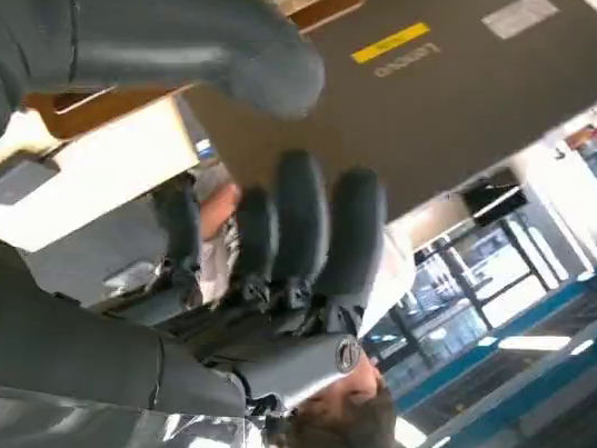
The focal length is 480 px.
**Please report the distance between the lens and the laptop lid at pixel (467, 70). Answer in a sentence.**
It's 16.0 in away.

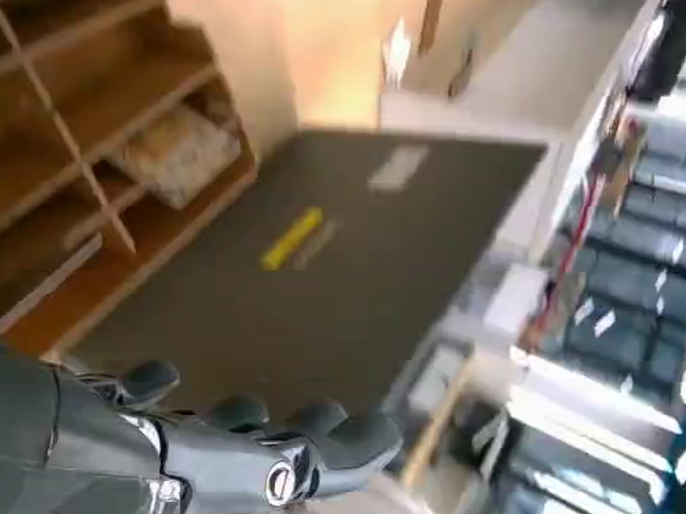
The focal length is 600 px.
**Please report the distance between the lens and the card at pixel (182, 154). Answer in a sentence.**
It's 12.0 in away.

